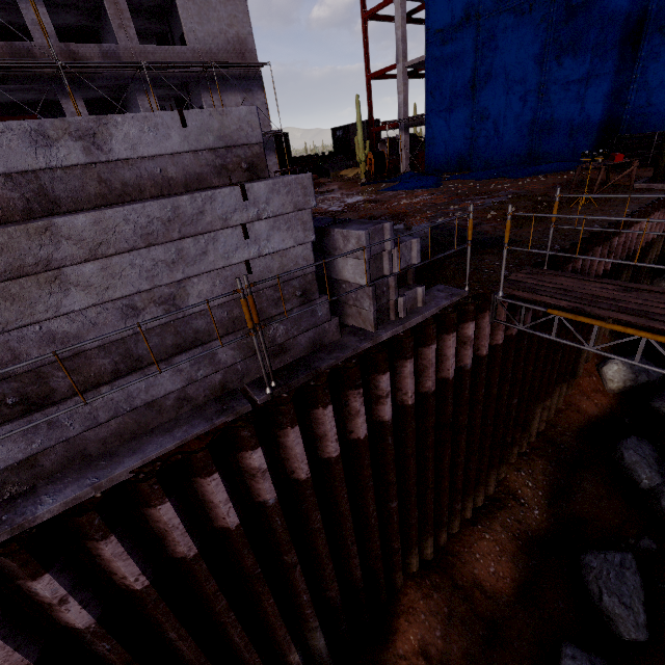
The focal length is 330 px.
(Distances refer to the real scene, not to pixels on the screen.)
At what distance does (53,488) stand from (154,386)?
1.22 metres

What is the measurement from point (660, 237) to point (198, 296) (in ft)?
46.6

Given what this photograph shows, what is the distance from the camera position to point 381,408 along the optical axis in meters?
4.94

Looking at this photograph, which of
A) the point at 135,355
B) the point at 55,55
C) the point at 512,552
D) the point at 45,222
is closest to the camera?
the point at 45,222

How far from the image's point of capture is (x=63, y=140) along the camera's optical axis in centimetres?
300

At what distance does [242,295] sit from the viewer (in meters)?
3.39

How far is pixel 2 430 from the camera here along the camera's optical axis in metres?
2.86

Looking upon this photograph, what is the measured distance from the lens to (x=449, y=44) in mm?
20797

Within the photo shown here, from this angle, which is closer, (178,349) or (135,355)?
(135,355)

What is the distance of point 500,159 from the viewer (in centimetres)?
2092

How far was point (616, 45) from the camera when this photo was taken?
15.1 metres

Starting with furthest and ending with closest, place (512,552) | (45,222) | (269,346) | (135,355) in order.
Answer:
(512,552), (269,346), (135,355), (45,222)

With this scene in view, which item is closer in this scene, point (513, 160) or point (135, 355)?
point (135, 355)

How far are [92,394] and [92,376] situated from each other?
169mm

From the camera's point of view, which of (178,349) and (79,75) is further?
(79,75)

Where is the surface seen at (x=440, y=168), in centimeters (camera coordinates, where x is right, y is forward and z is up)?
(793, 2452, 1207)

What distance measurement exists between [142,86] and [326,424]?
2554 centimetres

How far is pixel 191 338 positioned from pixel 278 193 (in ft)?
6.10

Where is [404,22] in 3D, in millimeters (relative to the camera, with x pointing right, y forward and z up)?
(5372, 24734, 23073)

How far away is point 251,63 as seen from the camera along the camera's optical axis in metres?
22.2

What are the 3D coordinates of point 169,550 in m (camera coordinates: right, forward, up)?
(-1.77, 3.62, -2.37)

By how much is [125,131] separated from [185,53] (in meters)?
24.8

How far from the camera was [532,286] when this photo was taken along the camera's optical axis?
5578 millimetres
